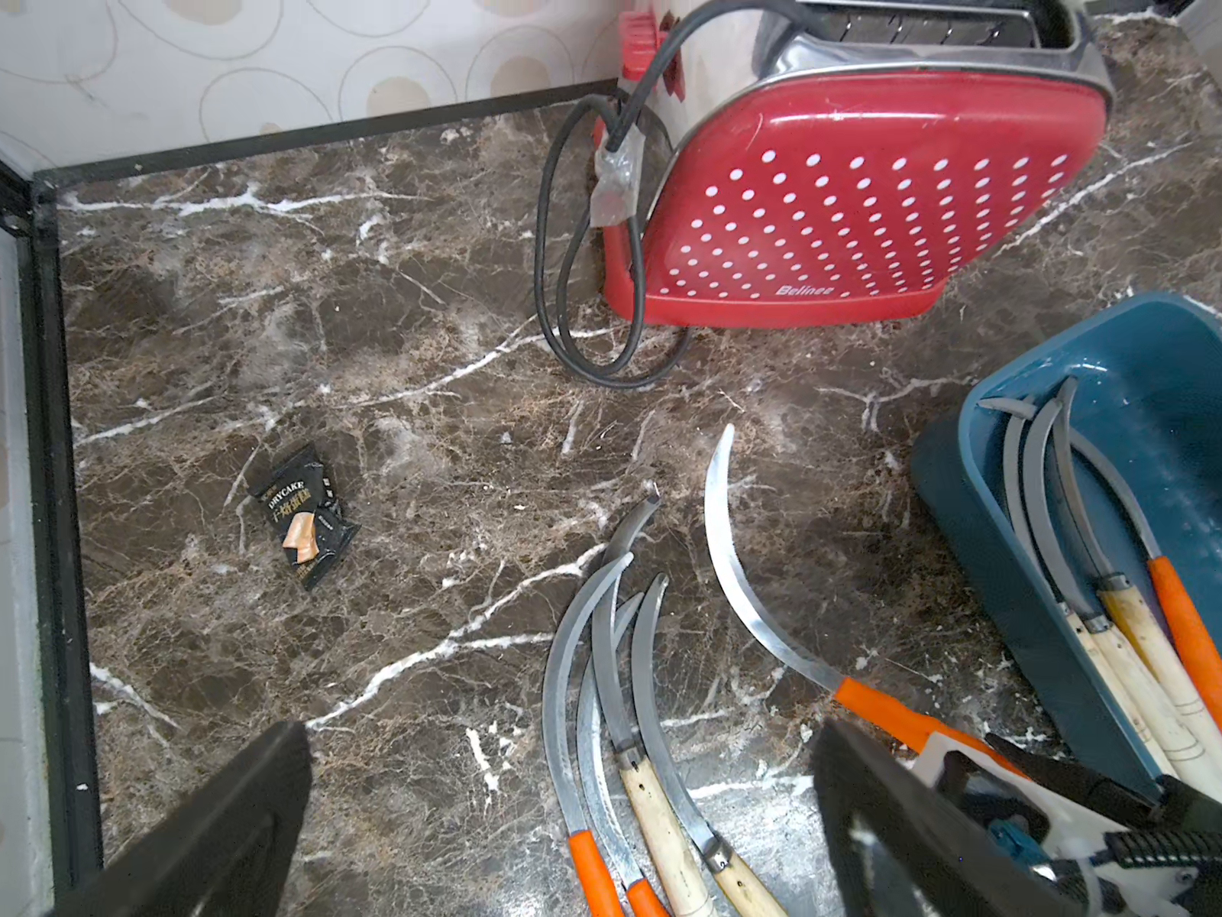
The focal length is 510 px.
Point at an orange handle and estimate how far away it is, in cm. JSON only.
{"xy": [872, 704], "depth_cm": 30.6}
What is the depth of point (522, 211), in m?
0.433
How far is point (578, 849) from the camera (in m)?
0.322
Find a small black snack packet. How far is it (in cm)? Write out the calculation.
Pixel: (302, 501)
Edges: (279, 466), (334, 564)
Apparent span = sqrt((334 - 279)^2 + (564 - 466)^2) = 112 px
True span ≈ 7.5 cm
Distance from the camera = focal length * true span / apparent span = 510 * 7.5 / 112 = 34.2 cm
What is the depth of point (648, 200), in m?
0.324
